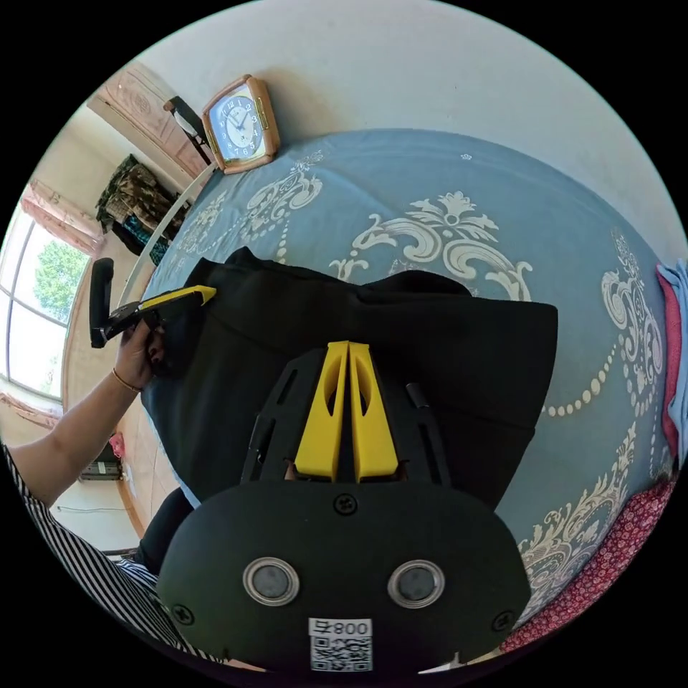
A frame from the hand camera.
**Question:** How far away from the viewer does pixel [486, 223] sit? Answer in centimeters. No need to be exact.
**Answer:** 18 cm.

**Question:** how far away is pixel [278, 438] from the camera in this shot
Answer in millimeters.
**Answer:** 66 mm.

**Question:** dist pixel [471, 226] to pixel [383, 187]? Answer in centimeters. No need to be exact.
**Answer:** 15 cm.

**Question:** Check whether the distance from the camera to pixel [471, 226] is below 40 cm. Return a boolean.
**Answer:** True

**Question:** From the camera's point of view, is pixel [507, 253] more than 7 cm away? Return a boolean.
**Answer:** True

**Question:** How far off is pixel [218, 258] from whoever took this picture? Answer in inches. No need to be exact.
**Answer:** 13 in.

